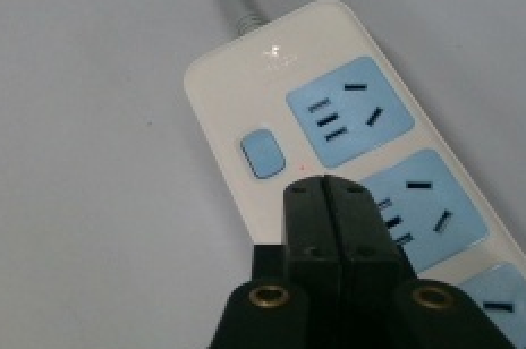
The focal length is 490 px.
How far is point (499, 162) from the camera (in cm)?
18.2
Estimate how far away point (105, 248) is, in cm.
19.3
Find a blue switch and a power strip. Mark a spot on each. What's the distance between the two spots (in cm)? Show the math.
Blue switch: pixel (259, 146), depth ≈ 17.0 cm
Power strip: pixel (307, 107), depth ≈ 17.2 cm
Gap across the image ≈ 2.1 cm
Depth gap = 17.2 − 17.0 = 0.2 cm
Total distance = √(gap across the image² + depth gap²) = √(2.1² + 0.2²) = 2.1 cm
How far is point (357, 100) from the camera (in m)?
0.170
